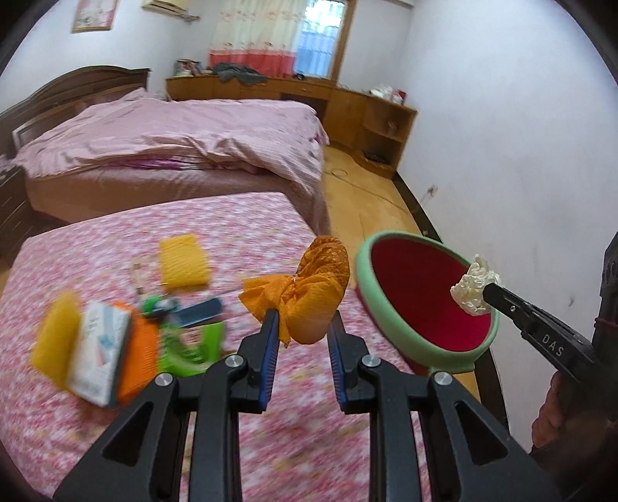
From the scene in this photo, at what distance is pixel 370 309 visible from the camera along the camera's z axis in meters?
0.256

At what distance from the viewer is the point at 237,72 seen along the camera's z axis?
2.248m

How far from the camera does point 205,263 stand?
0.256 meters

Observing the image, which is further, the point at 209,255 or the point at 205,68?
the point at 205,68

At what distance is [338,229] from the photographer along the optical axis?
1417mm

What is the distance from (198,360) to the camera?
0.177 meters

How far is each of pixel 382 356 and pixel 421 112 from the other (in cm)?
229.8

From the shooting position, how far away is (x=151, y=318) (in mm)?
185

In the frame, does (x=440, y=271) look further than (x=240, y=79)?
No

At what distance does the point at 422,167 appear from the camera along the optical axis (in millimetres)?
1684

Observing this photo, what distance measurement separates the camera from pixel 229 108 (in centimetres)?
142.6

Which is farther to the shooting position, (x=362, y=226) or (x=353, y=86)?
(x=353, y=86)

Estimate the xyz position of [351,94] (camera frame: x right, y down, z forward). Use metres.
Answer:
(0.532, -1.882, 2.274)

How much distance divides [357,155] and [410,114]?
30.67 inches

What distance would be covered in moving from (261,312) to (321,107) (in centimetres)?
310.5

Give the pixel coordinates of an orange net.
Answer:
(309,286)

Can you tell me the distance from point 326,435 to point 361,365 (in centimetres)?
13.9

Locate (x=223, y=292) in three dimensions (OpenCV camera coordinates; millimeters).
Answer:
(-91, 41, 250)
